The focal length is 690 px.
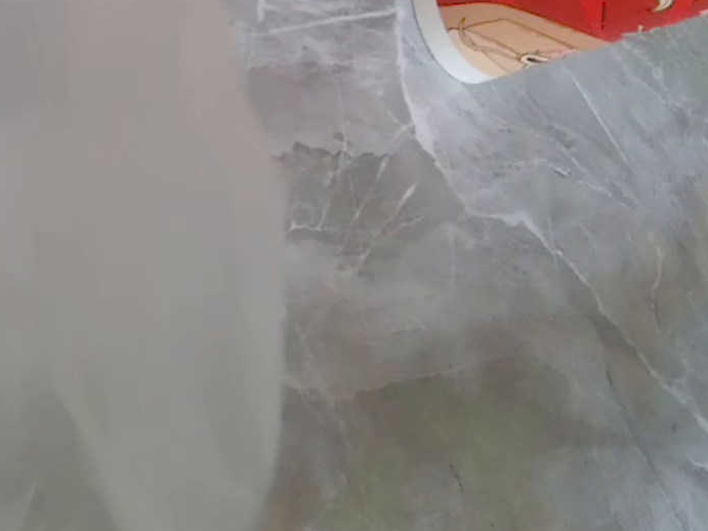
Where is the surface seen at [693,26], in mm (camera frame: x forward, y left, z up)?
(455, -176, 121)

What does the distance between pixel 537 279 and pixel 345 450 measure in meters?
0.13

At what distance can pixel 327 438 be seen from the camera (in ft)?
0.77

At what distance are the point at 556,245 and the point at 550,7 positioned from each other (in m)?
0.11

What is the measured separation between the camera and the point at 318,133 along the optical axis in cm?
24.5

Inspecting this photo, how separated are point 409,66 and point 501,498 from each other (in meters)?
0.16

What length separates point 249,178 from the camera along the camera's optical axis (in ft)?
0.73

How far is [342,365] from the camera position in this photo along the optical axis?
24.3 centimetres

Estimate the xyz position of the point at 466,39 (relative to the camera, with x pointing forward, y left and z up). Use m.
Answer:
(0.282, -0.037, 0.077)

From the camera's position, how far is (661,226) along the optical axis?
408 millimetres

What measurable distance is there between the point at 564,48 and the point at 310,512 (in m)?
0.17

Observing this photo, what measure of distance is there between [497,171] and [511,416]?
9.4 centimetres

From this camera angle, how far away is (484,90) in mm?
314

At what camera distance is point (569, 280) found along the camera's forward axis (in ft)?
1.13

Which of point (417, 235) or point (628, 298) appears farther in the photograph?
point (628, 298)

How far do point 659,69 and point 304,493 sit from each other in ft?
1.00

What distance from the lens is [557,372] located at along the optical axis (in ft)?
1.09

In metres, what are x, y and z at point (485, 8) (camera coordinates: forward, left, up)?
(0.271, -0.041, 0.084)

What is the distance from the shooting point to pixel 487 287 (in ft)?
0.99
